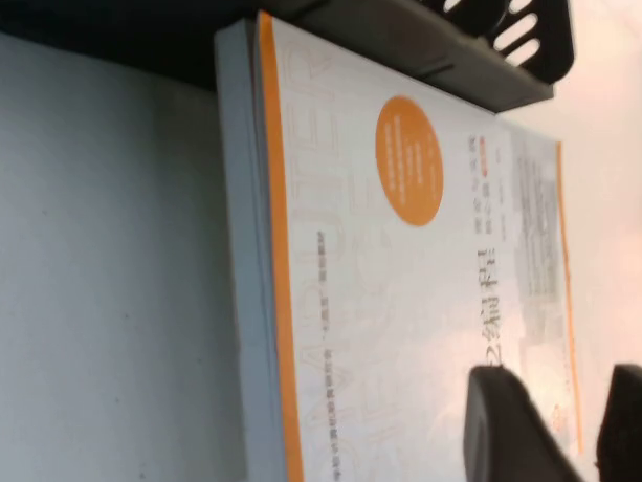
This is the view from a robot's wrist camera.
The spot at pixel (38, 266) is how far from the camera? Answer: I'd estimate 19.7 cm.
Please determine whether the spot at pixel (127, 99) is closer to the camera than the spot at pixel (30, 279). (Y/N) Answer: N
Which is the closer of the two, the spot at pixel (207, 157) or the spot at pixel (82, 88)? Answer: The spot at pixel (82, 88) sits closer.
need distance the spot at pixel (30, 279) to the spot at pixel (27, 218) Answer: Just about 1.9 cm.
